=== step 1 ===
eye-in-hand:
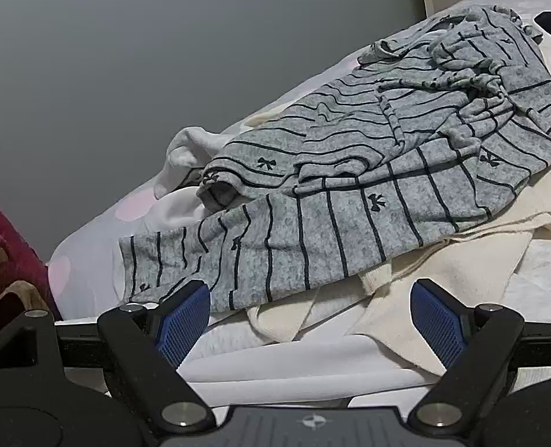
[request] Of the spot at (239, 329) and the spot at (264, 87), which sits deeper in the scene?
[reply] Between the spot at (264, 87) and the spot at (239, 329), the one that lies farther from the camera is the spot at (264, 87).
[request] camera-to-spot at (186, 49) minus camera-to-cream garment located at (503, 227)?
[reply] Along the optical axis, the spot at (186, 49) is offset behind the cream garment located at (503, 227) by 101.7 cm.
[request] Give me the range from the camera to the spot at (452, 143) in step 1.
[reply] Relative to the camera, the spot at (452, 143) in step 1 sits at a depth of 28.7 cm.
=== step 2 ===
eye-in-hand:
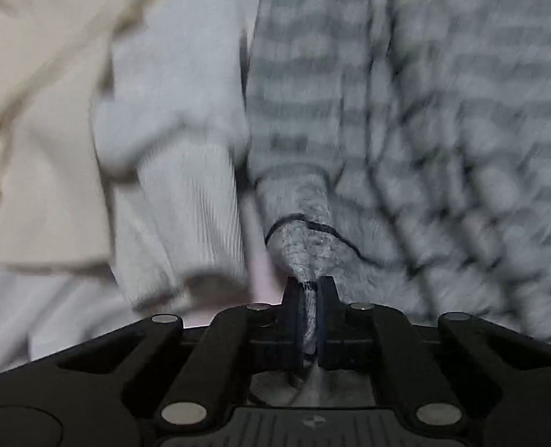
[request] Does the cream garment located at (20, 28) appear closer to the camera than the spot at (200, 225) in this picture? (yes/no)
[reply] no
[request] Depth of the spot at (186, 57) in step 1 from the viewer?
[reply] The spot at (186, 57) in step 1 appears at a camera distance of 127.0 cm.
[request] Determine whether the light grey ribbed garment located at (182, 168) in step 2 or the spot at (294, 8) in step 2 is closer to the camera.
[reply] When the light grey ribbed garment located at (182, 168) in step 2 and the spot at (294, 8) in step 2 are compared by distance to the camera, the closer is the light grey ribbed garment located at (182, 168) in step 2.
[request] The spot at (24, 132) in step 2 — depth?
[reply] The distance between the lens and the spot at (24, 132) in step 2 is 19.3 cm.
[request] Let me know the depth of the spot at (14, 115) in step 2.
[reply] The spot at (14, 115) in step 2 has a depth from the camera of 19.2 cm.
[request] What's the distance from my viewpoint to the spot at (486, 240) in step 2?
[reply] From where the picture was taken, the spot at (486, 240) in step 2 is about 18.2 cm away.
